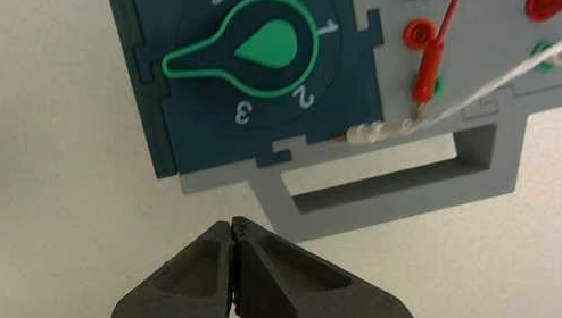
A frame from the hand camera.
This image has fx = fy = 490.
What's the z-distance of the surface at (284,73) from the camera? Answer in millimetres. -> 202 millimetres.
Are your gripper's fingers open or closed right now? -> My gripper is closed, with its two fingers touching.
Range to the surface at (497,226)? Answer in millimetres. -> 361 millimetres.
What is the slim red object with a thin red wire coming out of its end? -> It looks like a red test probe or plug on a wire.
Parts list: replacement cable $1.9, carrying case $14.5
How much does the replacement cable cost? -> $1.9
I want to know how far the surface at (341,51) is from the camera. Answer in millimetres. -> 223 millimetres.
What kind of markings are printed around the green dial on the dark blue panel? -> White numbers
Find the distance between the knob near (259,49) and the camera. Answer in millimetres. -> 196 millimetres.
